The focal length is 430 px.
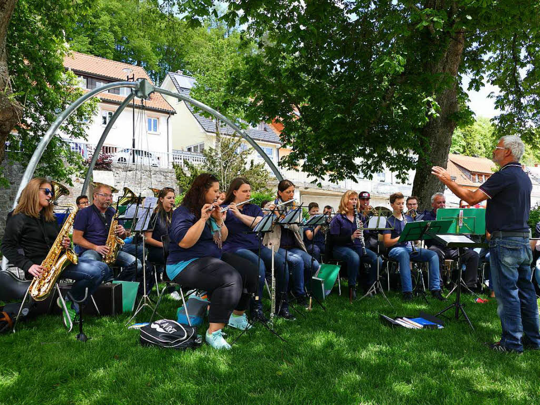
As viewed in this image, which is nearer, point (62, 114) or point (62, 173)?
point (62, 114)

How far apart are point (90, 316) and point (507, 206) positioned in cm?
520

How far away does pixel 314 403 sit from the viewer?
3094 mm

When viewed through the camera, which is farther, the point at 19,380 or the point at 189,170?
the point at 189,170

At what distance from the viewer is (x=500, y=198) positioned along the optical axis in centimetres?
435

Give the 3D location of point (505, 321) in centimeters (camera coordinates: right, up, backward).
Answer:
(238, -121, -433)

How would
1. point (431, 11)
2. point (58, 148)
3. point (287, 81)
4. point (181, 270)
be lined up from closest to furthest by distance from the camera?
1. point (181, 270)
2. point (431, 11)
3. point (287, 81)
4. point (58, 148)

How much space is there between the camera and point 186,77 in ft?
118

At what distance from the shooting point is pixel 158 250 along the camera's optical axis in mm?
7104

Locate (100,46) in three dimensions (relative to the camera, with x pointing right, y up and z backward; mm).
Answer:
(-13599, 12498, -34367)

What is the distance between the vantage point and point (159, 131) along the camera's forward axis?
102 feet

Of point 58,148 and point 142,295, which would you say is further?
point 58,148

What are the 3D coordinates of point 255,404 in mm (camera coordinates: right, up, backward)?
(-103, -1457, -3094)

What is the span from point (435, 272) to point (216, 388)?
5279 mm

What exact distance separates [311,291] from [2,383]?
4.20m

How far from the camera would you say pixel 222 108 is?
501 inches

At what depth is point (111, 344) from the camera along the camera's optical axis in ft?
14.6

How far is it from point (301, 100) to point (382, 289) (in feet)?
18.5

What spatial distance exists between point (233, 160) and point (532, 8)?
15.9 meters

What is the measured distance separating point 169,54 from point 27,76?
3143 centimetres

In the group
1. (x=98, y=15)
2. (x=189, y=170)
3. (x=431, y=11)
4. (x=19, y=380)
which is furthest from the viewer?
(x=98, y=15)

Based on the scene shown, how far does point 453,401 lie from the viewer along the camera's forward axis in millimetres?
3161

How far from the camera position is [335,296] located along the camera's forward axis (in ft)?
24.1
